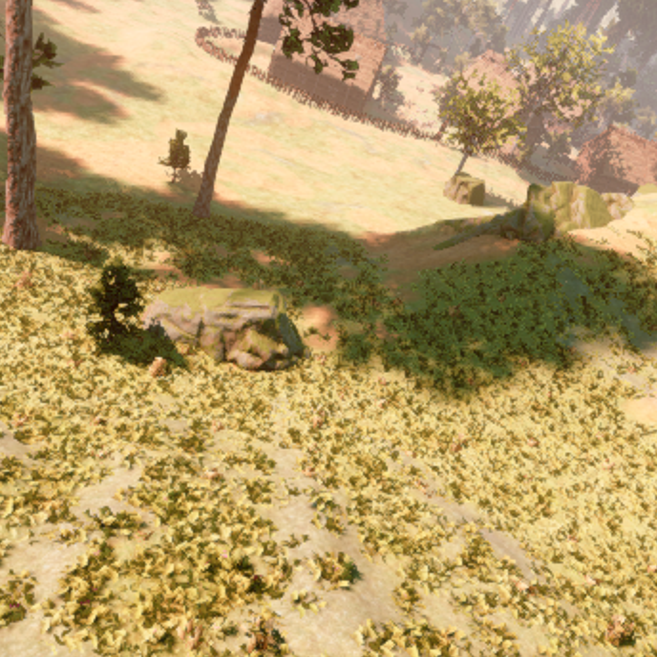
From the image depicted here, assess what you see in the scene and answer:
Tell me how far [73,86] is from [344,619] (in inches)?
2048

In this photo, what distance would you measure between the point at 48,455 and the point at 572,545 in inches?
592

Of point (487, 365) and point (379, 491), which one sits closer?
point (379, 491)

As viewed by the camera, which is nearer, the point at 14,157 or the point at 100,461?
the point at 100,461

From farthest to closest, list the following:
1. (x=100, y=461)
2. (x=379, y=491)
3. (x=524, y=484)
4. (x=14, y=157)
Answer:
(x=14, y=157) → (x=524, y=484) → (x=379, y=491) → (x=100, y=461)

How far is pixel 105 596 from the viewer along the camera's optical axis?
35.6 feet

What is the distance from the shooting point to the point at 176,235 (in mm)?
33869

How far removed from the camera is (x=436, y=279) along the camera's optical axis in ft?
107

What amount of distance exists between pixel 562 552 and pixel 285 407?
10109 millimetres

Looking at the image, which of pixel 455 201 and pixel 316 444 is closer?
pixel 316 444

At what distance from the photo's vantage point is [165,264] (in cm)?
3028

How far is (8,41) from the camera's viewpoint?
2371cm

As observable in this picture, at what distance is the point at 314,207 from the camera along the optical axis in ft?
148

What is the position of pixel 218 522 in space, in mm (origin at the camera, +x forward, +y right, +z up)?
(14110, -2559, -4555)

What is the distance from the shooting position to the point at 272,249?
3548 cm

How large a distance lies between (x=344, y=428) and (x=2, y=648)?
12741mm

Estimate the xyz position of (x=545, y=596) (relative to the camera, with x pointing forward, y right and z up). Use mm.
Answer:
(15039, 5473, -6784)

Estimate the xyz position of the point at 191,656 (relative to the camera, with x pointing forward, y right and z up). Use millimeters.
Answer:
(10231, -2333, -5624)

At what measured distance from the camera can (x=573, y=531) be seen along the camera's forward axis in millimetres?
18698

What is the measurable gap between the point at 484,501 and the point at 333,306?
43.0ft

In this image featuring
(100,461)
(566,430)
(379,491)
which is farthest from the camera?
(566,430)

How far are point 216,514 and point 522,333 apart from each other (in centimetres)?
1852

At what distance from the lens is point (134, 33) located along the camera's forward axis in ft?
221
